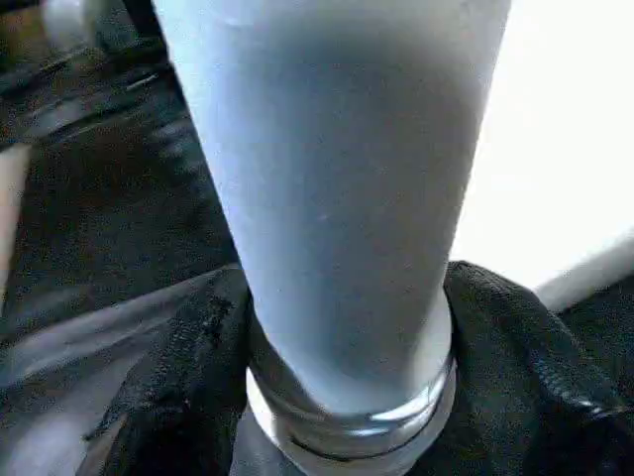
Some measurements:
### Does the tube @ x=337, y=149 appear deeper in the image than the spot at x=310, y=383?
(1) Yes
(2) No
(2) No

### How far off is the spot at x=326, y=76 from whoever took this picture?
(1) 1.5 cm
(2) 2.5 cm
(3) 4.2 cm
(3) 4.2 cm

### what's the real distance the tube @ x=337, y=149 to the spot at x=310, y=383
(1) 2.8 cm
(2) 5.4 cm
(2) 5.4 cm

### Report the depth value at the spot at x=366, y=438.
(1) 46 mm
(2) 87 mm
(2) 87 mm

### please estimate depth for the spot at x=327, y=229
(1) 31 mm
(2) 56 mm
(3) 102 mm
(2) 56 mm

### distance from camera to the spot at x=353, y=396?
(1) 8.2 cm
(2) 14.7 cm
(1) 8.2 cm

